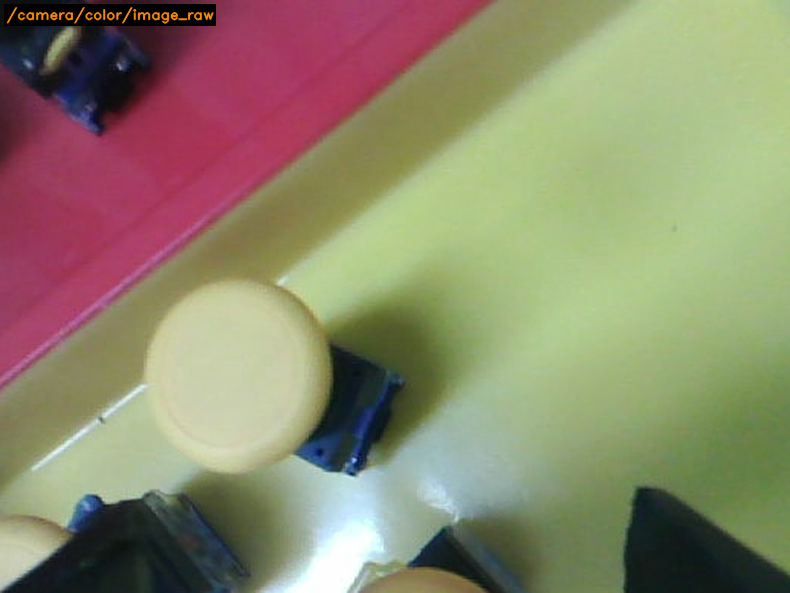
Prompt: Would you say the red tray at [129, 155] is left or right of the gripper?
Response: left

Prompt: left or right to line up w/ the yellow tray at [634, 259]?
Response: right

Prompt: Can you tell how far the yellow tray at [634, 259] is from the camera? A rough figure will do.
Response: 21cm

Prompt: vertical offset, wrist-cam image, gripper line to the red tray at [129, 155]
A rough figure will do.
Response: 4cm up

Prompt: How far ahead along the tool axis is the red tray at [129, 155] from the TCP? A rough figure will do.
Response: 15cm

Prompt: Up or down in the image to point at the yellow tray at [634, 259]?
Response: up

